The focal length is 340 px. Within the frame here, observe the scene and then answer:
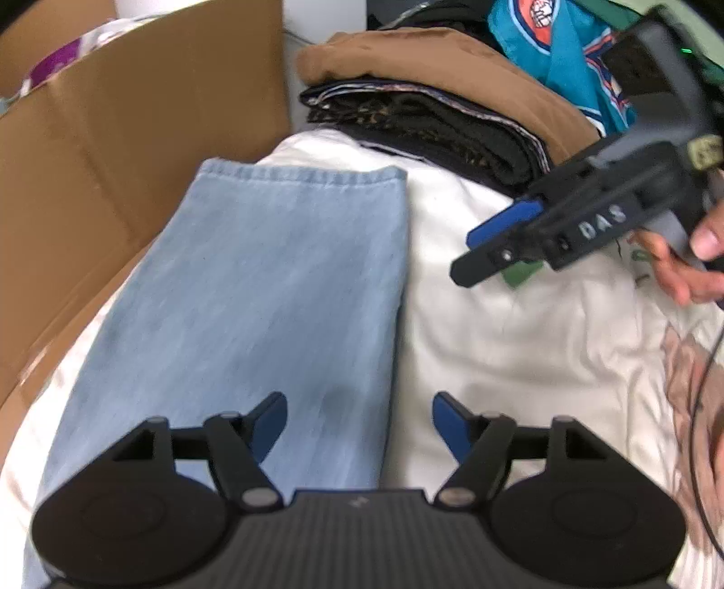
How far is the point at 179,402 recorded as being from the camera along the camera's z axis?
0.571ft

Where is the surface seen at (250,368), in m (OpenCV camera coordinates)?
(-0.063, 0.029, 0.190)

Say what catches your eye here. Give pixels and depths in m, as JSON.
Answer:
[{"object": "white sheet", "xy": [521, 354], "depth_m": 0.199}, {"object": "cardboard box wall", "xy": [113, 159], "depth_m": 0.215}, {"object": "brown garment", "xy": [453, 82], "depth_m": 0.210}, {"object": "teal jersey", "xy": [557, 59], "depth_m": 0.313}]

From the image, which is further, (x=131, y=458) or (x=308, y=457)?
(x=308, y=457)

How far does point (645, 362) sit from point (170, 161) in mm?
459

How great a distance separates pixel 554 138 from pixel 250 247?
246 millimetres

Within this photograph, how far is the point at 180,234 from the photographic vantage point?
24.9 centimetres

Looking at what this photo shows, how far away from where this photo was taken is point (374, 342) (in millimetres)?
203

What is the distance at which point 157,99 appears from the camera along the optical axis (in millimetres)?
211

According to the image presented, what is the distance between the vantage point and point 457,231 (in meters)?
0.26

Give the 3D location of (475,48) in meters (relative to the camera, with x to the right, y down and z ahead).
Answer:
(0.151, -0.349, 0.319)

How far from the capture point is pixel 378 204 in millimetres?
266

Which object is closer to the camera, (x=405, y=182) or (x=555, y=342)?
(x=555, y=342)

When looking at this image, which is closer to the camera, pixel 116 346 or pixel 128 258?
pixel 116 346

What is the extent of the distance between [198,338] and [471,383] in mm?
168

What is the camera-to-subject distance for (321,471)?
16.0cm

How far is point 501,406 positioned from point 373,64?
27.8 centimetres

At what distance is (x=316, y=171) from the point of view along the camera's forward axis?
10.54 inches
